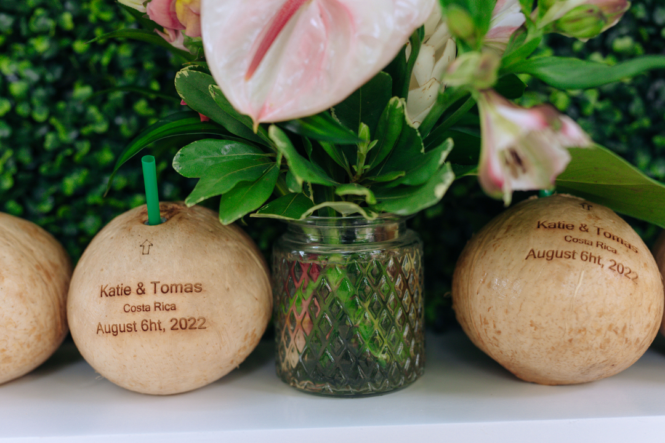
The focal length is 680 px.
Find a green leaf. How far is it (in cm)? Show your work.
Pixel: (164, 132)
Edges: (108, 178), (213, 123)
Size in the image = √((213 − 108)² + (178 − 123)²) = 119 px
Physical size ≈ 7.3 cm
Depth = focal length × physical size ÷ size in the image = 680 × 7.3 ÷ 119 = 41.7 cm
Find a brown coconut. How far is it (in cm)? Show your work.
Pixel: (169, 300)
Edges: (71, 326), (266, 272)
Size in the image = √((266 − 71)² + (326 − 272)²) = 202 px
Physical size ≈ 11.9 cm
Depth = focal length × physical size ÷ size in the image = 680 × 11.9 ÷ 202 = 40.1 cm
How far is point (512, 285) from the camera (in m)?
0.389
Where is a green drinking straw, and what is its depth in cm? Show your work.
Pixel: (151, 190)
Edges: (148, 155), (155, 224)
Size in the image = √((155 − 148)² + (224 − 155)²) = 69 px
Physical size ≈ 4.2 cm
Depth = focal length × physical size ÷ size in the image = 680 × 4.2 ÷ 69 = 41.4 cm
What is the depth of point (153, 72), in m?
0.482
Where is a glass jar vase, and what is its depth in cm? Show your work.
Pixel: (348, 306)
Edges: (347, 218), (351, 394)
Size in the image = √((351 − 347)² + (394 − 218)²) = 176 px
Physical size ≈ 10.7 cm
Depth = focal length × physical size ÷ size in the image = 680 × 10.7 ÷ 176 = 41.3 cm
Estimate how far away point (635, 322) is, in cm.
38.4
